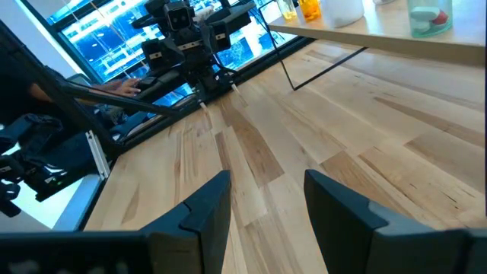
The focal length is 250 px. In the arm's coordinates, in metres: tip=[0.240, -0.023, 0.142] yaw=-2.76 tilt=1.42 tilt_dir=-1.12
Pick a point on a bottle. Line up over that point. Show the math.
Bottle: pixel (288, 14)
Where the gripper would land: below the picture
Error right in the picture: about 0.068 m
Error up in the picture: about 0.362 m
Picture right, in the arm's axes = (cos(yaw), sin(yaw)) = (cos(-2.76), sin(-2.76)) = (-0.928, -0.372)
Picture up, in the arm's axes = (-sin(yaw), cos(yaw)) = (0.372, -0.928)
Move = error right * picture right + error up * picture up = 0.068 * (-0.928, -0.372) + 0.362 * (0.372, -0.928) = (0.072, -0.361) m
Goal = tip + move = (0.240, -0.023) + (0.072, -0.361) = (0.312, -0.384) m
Length of the move = sqrt(0.072^2 + (-0.361)^2) = 0.368 m
Already lined up (within 0.02 m)? 0.368 >= 0.02, so no
